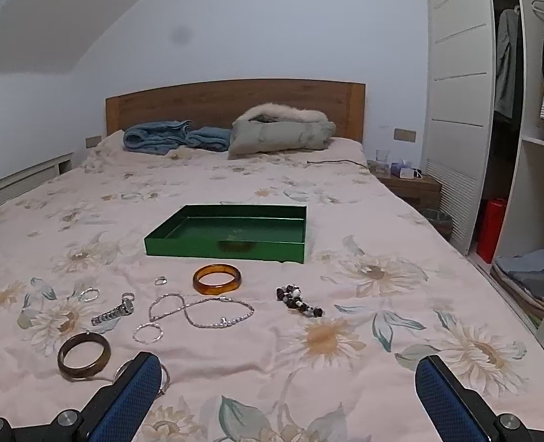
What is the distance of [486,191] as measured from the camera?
1.29 m

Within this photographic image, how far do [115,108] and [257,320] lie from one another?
2.25 meters

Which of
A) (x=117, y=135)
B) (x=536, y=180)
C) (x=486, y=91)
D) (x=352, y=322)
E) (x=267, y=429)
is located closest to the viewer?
(x=267, y=429)

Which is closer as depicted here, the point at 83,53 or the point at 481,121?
the point at 481,121

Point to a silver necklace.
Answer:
[204,310]

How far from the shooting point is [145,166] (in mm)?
1546

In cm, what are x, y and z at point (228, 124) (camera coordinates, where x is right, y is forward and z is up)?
(-29.9, 197.4, 66.3)

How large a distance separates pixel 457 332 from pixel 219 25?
2.22 metres

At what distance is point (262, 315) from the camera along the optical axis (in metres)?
0.37

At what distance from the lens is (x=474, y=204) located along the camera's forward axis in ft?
4.38

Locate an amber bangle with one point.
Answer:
(217, 280)

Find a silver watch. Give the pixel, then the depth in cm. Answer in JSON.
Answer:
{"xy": [114, 312], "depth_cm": 37.4}

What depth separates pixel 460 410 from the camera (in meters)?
0.06

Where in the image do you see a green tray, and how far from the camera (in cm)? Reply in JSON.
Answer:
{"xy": [228, 245], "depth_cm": 51.7}

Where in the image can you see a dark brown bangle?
[83,355]

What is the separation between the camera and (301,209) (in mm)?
703

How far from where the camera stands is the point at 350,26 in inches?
67.83

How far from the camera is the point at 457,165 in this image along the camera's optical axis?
1514 millimetres

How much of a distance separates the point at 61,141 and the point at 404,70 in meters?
2.69

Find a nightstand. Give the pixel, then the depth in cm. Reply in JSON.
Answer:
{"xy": [410, 183], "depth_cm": 167.0}

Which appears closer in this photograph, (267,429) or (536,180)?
(267,429)

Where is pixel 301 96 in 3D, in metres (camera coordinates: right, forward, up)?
(0.184, 1.885, 0.838)

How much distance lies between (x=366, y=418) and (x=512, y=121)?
157.7 centimetres
